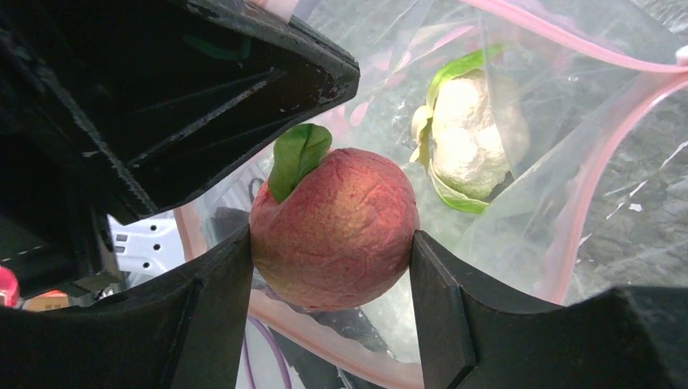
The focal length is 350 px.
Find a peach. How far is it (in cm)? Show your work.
Pixel: (330, 237)
Opposite edges: (258, 269), (414, 196)
Apparent span = sqrt((414 - 258)^2 + (269 - 196)^2) = 172 px
Physical span: about 6.5 cm
Depth = focal length * physical span / apparent span = 350 * 6.5 / 172 = 13.2 cm
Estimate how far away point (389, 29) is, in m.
0.469
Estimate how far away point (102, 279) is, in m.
0.079
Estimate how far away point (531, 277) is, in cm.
31.3
